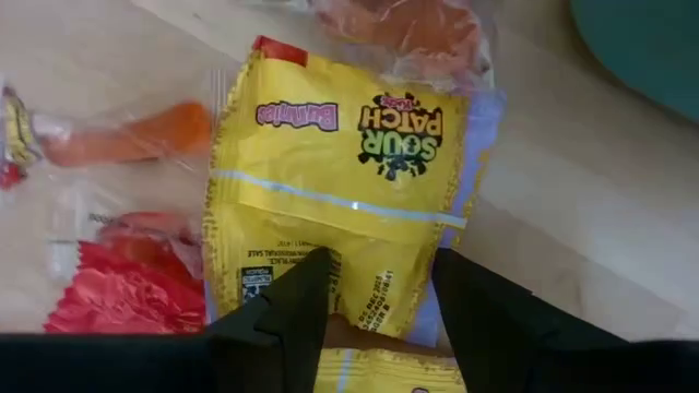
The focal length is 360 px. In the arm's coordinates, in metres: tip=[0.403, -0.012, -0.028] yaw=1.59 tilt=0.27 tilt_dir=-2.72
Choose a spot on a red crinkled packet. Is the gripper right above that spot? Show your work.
Red crinkled packet: pixel (120, 289)
Spot straight below the gripper: (384, 259)
Error right in the picture ≈ -0.070 m
Error up in the picture ≈ -0.006 m
Picture right, in the arm's axes = (cos(yaw), sin(yaw)) = (cos(1.59), sin(1.59)) = (-0.019, 1.000)
Picture up, in the arm's axes = (-sin(yaw), cos(yaw)) = (-1.000, -0.019)
Move = error right × picture right + error up × picture up = -0.070 × (-0.019, 1.000) + (-0.006) × (-1.000, -0.019) = (0.007, -0.070) m
Goal = tip + move = (0.403, -0.012) + (0.007, -0.070) = (0.410, -0.082) m
Distance to move = √(0.007² + (-0.070)²) = 0.070 m
Lined up (within 0.02 m)? 0.070 ≥ 0.02, so no
